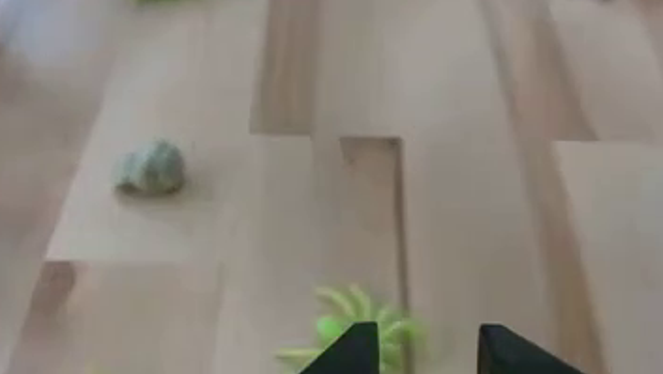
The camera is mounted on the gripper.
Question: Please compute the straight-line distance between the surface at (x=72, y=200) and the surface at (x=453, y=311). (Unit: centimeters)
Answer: 10.0 cm

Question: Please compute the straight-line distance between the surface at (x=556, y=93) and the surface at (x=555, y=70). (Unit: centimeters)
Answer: 1.1 cm

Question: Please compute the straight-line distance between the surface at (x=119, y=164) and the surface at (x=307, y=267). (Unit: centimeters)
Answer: 6.0 cm

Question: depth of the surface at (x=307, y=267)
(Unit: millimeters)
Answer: 146 mm

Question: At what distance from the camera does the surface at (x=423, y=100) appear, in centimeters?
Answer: 18.5 cm

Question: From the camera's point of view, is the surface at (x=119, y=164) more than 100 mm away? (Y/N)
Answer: Y

